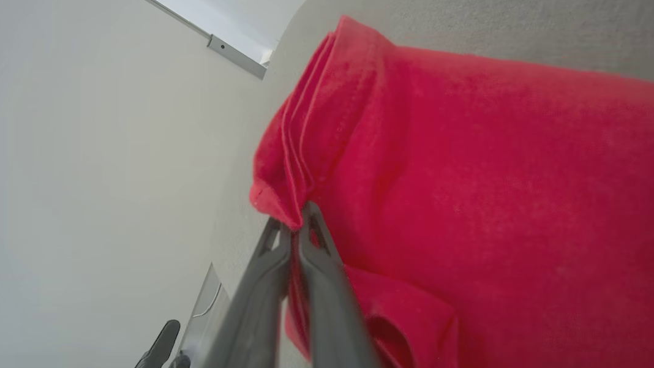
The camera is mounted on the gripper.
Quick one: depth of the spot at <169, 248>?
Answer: I'd estimate 94.4 centimetres.
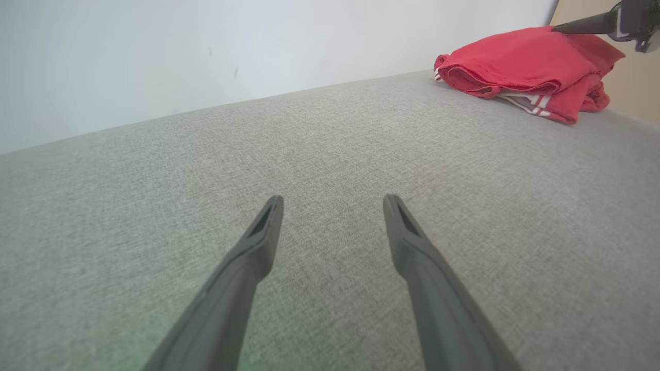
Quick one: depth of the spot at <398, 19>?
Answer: I'd estimate 54.8 centimetres.
